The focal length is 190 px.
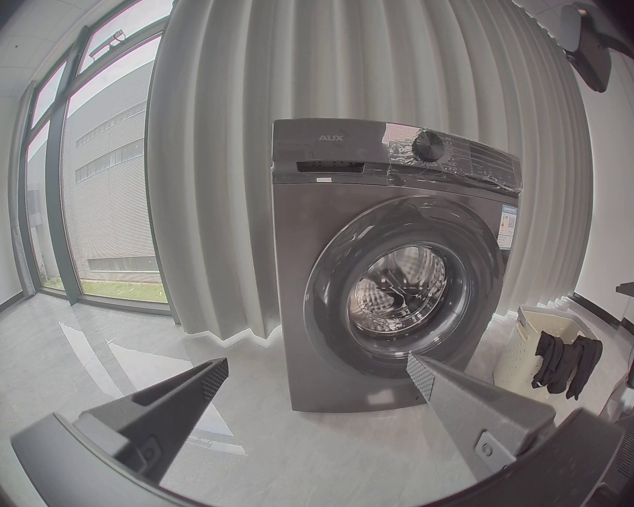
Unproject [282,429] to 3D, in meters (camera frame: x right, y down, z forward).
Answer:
(-0.113, 0.580, 0.479)

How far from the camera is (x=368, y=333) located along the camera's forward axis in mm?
484

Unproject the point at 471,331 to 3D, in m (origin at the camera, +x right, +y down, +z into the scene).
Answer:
(0.395, 0.195, 0.384)

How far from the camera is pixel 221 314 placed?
0.844 meters

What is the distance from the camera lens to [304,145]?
31.7cm

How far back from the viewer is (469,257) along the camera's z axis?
349 millimetres

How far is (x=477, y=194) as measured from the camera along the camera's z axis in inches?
13.03

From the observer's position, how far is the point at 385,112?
68.3 centimetres

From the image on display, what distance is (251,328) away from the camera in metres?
0.928

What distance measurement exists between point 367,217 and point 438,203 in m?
0.140

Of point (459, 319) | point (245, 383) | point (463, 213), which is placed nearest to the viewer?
point (463, 213)

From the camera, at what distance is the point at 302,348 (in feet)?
1.454

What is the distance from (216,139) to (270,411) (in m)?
1.076

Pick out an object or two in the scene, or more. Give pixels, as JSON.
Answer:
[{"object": "washing machine", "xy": [394, 261]}]

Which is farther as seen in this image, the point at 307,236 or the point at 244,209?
the point at 244,209

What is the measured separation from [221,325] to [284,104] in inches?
40.41

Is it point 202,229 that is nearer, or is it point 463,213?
point 463,213

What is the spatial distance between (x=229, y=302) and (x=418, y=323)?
80.4 centimetres
